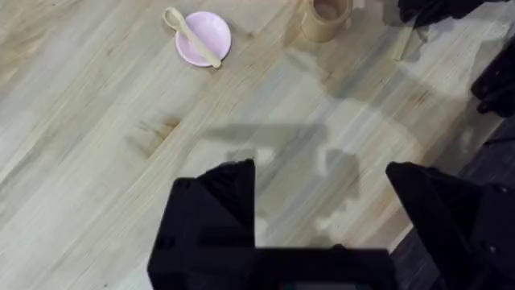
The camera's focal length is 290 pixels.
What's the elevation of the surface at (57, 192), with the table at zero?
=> ~0.0 centimetres
